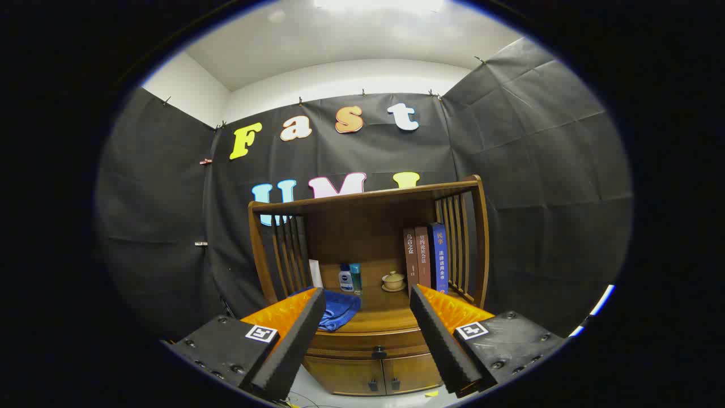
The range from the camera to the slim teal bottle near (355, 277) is 0.631 meters.
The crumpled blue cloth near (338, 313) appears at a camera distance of 0.406 meters.
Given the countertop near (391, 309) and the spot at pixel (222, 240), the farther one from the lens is the spot at pixel (222, 240).
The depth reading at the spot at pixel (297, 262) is 0.600 meters.
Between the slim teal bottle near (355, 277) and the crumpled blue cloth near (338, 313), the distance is 0.229 meters.
